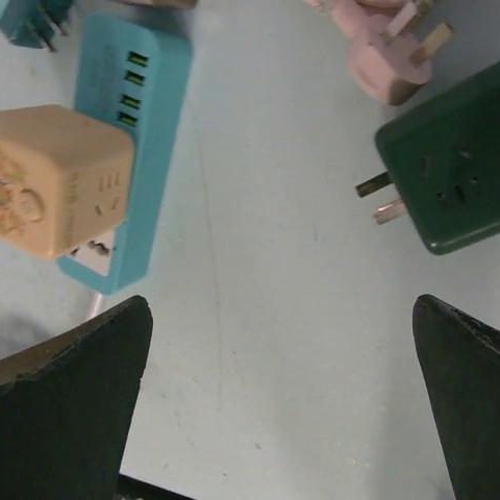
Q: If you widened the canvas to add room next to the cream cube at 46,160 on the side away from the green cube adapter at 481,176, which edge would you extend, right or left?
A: Left
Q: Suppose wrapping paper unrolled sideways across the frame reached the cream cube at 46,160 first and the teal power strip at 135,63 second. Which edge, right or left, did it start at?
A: Left
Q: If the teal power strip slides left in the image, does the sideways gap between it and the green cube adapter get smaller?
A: No
